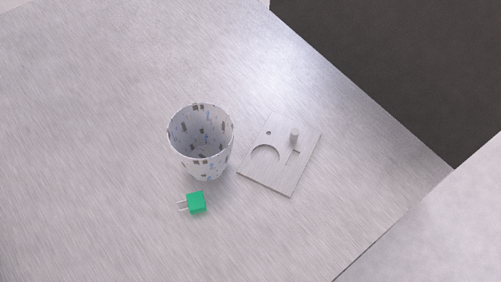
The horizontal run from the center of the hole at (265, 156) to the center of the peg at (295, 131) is 5.8 centimeters.
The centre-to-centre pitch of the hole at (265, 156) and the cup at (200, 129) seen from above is 9.3 centimeters.
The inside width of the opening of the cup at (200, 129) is 8.8 centimeters.
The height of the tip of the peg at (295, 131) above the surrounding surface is 2.3 centimeters.
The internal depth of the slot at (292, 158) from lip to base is 0.5 centimeters.
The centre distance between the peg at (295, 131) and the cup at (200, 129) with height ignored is 14.6 centimeters.
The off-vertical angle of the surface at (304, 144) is 90°.
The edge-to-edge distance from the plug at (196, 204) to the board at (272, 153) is 6.1 centimeters.
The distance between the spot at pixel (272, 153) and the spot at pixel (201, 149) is 11.4 centimeters.
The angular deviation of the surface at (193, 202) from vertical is 90°.
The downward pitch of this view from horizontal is 60°.
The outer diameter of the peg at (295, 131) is 1.4 centimeters.
